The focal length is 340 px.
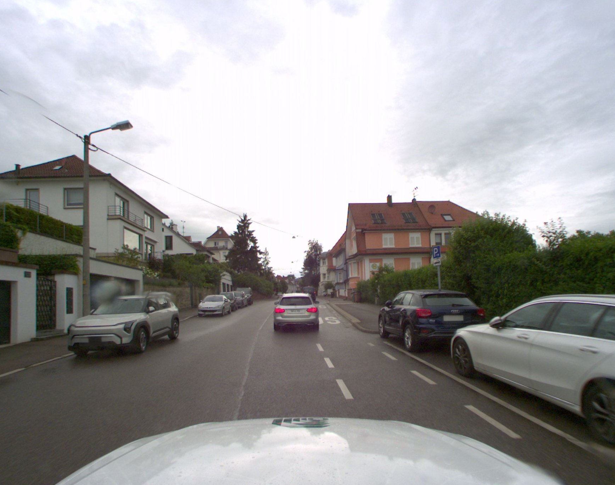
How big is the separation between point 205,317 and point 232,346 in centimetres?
1226

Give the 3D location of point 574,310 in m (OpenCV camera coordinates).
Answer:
(3.01, 0.77, 3.94)

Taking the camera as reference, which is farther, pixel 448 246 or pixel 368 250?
pixel 368 250

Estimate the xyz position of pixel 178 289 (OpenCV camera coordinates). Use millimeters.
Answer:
(-10152, 3640, 26397)

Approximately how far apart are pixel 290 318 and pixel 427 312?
5.44 meters

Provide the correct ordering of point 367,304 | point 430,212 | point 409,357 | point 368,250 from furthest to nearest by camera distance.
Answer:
point 430,212 → point 368,250 → point 367,304 → point 409,357

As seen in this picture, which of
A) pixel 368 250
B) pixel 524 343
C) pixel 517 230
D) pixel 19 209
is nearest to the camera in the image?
pixel 524 343

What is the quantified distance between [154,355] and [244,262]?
5130 centimetres

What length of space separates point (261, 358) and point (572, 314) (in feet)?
18.0

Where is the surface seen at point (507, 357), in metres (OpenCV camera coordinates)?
(2.73, 1.56, 4.65)

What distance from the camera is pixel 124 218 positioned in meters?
29.1

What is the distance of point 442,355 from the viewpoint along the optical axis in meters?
7.53

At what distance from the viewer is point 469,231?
42.5 feet

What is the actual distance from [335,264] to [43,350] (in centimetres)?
6467

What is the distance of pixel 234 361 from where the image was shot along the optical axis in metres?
7.07

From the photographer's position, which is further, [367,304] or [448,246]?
[367,304]

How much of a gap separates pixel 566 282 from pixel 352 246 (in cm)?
4125

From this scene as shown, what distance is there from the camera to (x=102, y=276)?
53.4 ft

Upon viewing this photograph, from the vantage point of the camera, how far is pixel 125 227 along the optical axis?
29.1m

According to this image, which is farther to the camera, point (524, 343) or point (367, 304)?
point (367, 304)

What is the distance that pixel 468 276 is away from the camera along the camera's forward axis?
44.6 feet

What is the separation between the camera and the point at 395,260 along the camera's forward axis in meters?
42.8

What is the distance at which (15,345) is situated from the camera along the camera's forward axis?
9.92 metres
